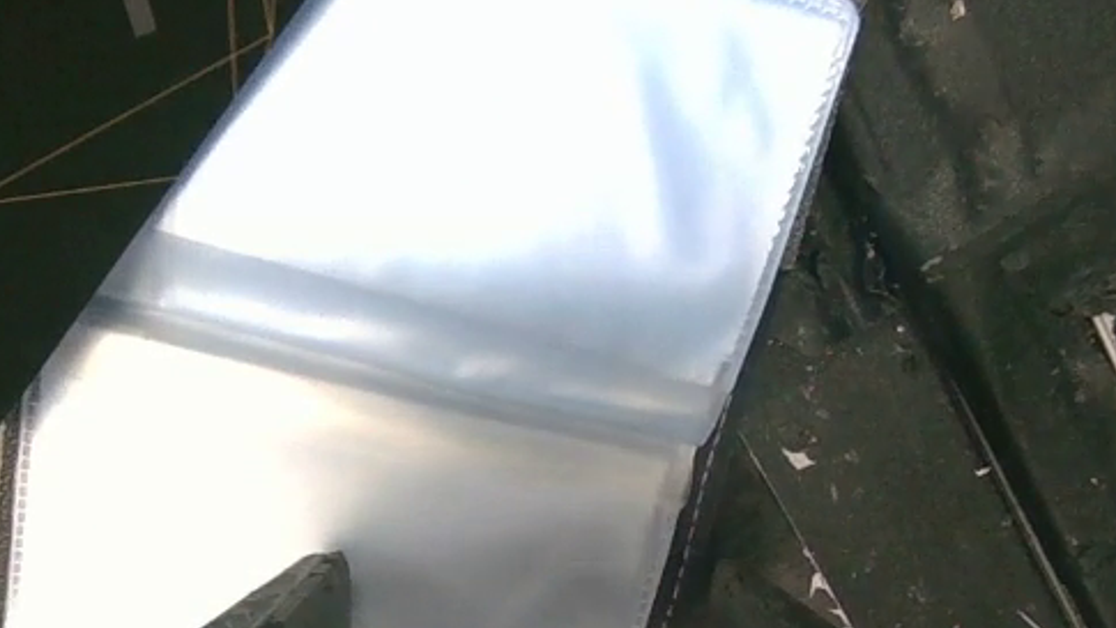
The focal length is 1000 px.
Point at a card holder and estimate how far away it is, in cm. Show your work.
Position in the image: (396, 360)
Opposite edges: (124, 255), (712, 434)
Size in the image = √((712 − 124)² + (434 − 255)²) = 615 px
True size ≈ 8.4 cm
Depth = focal length × true size ÷ size in the image = 1000 × 8.4 ÷ 615 = 13.7 cm
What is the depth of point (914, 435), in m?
0.156
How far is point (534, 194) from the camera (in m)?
0.129
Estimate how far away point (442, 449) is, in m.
0.145
